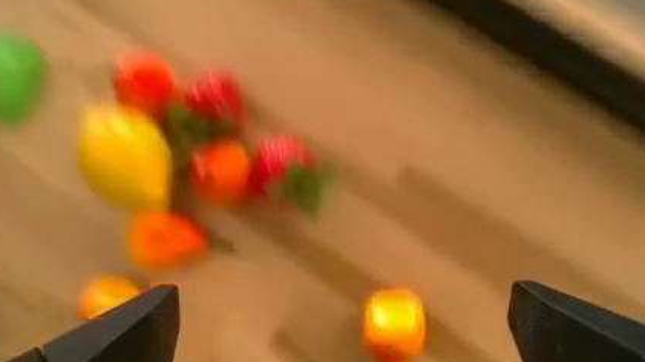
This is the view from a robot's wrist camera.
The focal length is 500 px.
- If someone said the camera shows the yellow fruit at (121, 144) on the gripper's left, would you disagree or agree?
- Agree.
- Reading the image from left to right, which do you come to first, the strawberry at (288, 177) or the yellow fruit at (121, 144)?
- The yellow fruit.
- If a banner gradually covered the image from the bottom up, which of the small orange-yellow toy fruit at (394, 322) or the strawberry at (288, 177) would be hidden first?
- The small orange-yellow toy fruit.
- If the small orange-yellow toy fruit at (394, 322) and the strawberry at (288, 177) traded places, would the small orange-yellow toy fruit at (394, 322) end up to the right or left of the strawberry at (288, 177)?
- Left.
